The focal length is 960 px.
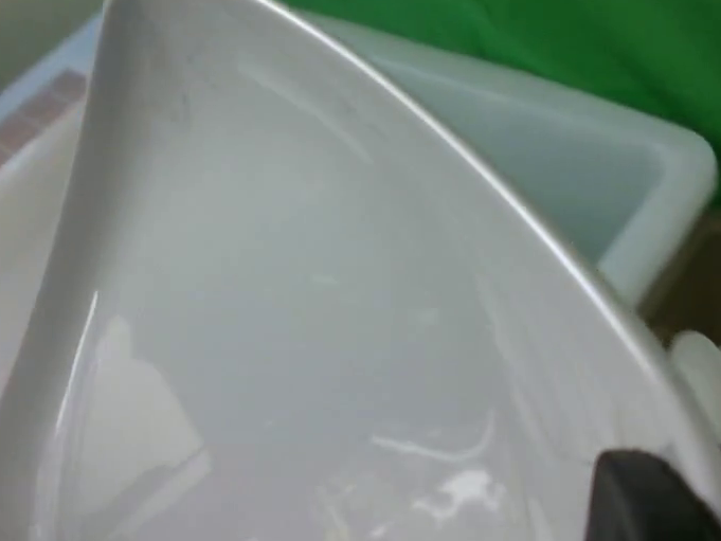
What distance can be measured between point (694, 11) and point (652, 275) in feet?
0.422

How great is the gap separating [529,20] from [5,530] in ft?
1.320

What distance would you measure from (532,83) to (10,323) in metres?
0.396

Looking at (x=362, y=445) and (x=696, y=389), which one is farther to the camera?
(x=696, y=389)

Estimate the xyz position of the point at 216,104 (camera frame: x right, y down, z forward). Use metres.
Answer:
(-0.030, -0.035, 0.201)

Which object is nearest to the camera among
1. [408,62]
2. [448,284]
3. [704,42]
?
[448,284]

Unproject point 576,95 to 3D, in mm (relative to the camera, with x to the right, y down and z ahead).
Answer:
(116, -94, 522)

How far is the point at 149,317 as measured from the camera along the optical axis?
22.9 cm

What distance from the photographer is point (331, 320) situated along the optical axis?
0.625 ft

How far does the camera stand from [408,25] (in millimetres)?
612

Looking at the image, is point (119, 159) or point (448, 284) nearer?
point (448, 284)

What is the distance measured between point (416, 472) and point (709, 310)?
0.386 m

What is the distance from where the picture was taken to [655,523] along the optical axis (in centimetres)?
8.8

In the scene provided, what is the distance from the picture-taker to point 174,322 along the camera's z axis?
0.734 feet

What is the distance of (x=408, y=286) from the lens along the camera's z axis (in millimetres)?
173

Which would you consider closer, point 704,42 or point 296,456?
point 296,456

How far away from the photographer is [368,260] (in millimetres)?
180

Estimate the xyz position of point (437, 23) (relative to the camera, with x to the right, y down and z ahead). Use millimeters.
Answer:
(47, -152, 592)

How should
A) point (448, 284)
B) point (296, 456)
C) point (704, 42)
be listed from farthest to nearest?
point (704, 42) > point (296, 456) > point (448, 284)

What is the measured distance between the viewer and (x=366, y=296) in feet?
0.598

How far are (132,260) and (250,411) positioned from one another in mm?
51

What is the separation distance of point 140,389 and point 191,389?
0.017 m

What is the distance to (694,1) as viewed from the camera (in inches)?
18.15
